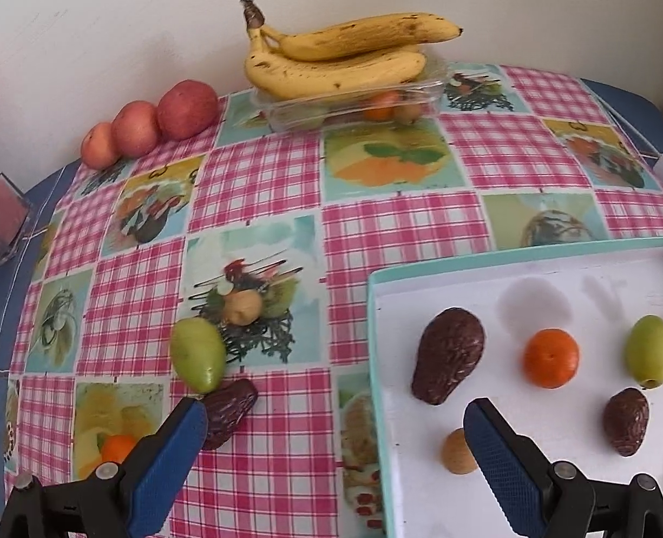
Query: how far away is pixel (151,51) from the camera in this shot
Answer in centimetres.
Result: 33.4 centimetres
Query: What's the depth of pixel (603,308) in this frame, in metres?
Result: 0.183 metres
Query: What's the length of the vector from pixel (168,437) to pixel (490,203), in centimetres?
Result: 25.5 centimetres
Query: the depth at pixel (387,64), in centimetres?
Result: 26.0 centimetres
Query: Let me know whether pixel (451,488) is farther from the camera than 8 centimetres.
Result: yes
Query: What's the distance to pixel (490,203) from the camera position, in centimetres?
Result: 23.7 centimetres
